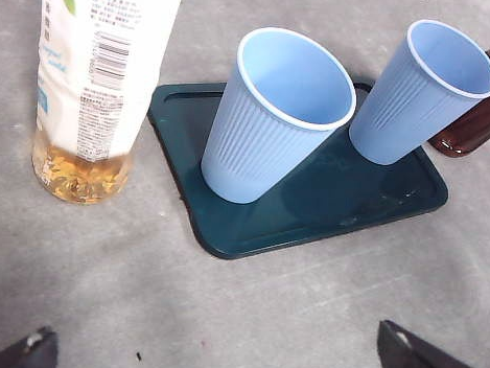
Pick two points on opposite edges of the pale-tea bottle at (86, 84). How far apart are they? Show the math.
True size ≈ 6.2 cm
Edges: (38, 81), (154, 89)
Apparent size = √((154 - 38)² + (89 - 81)²) = 116 px
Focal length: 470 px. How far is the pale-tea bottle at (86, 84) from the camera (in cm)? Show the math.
Depth = focal length · true size / apparent size = 470 · 6.2 / 116 = 25.1 cm
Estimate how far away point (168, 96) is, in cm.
40.2
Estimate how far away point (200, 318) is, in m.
0.319
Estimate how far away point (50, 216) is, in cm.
31.7
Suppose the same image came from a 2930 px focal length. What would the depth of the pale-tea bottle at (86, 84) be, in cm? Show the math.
Depth = focal length · true size / apparent size = 2930 · 6.2 / 116 = 156.6 cm
